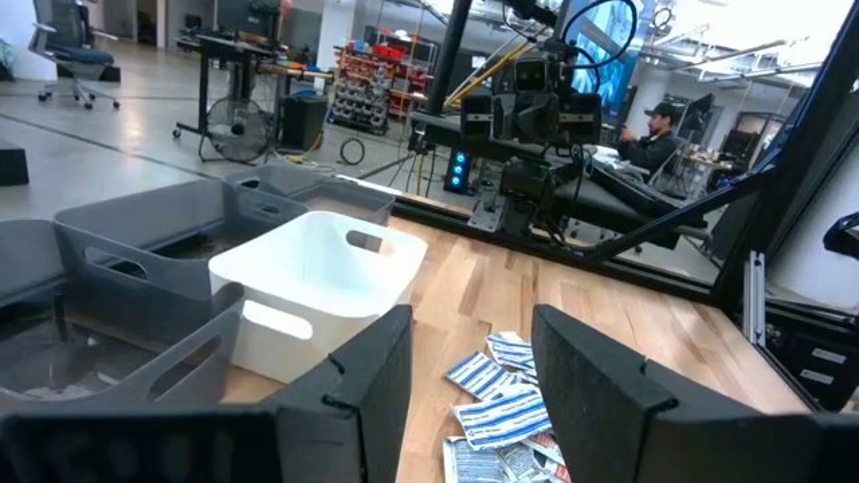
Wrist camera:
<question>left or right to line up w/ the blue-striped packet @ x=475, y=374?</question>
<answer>right</answer>
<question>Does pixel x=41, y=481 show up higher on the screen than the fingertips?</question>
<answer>no</answer>
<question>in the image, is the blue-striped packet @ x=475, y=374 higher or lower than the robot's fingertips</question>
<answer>lower</answer>
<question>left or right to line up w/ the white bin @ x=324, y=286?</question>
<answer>left</answer>
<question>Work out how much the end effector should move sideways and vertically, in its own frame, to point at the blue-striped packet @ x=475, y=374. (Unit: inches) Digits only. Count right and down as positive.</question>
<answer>[1, 7]</answer>
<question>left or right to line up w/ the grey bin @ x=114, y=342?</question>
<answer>left</answer>
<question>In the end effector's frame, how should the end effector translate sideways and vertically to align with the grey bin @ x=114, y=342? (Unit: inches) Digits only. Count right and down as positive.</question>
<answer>[-10, 5]</answer>
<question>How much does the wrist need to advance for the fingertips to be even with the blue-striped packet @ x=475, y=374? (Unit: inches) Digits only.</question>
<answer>8</answer>
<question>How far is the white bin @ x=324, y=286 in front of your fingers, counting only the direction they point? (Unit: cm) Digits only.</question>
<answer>32</answer>
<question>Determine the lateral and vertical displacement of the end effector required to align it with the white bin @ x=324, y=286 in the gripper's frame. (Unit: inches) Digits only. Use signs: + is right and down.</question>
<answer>[-5, 5]</answer>
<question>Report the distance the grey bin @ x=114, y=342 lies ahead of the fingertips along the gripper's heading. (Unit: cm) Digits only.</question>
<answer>18</answer>
